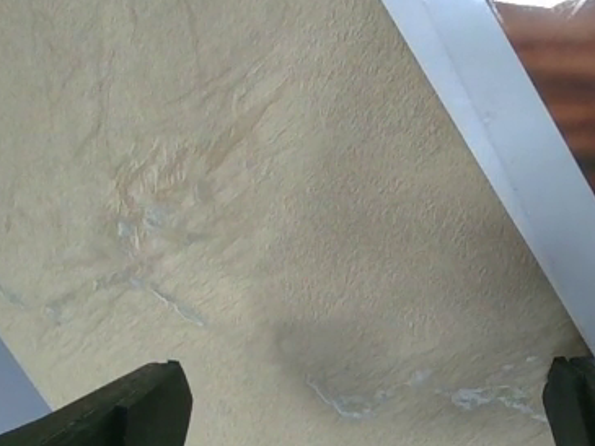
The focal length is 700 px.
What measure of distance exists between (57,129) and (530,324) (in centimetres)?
12.4

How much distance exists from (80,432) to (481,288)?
8.1 cm

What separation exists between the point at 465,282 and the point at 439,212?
16 mm

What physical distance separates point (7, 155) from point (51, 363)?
67 mm

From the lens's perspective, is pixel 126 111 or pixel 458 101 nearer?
pixel 458 101

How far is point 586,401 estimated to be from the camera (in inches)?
4.96

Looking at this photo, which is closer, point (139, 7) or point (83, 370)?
point (139, 7)

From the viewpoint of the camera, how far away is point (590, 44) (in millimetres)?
115

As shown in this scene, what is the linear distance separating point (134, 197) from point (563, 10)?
0.367 feet

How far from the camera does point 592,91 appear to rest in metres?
0.117

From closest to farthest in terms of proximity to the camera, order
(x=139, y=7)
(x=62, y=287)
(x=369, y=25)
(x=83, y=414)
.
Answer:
(x=83, y=414), (x=369, y=25), (x=139, y=7), (x=62, y=287)

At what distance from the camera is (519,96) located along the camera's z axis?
125 millimetres

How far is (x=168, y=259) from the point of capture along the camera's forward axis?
0.606ft

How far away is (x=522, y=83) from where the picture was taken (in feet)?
0.405

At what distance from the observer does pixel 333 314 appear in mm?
166

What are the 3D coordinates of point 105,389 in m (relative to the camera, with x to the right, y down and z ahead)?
(-0.033, 0.030, 0.129)

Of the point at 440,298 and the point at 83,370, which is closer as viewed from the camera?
the point at 440,298

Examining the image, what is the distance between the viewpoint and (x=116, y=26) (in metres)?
0.164

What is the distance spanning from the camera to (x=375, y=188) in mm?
148

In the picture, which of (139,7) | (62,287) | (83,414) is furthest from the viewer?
(62,287)

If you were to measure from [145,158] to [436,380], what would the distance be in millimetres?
86

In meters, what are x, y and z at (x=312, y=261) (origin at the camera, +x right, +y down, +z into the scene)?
(0.004, 0.009, 0.163)

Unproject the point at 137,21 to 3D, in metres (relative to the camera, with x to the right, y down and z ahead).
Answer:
(-0.034, -0.043, 0.161)
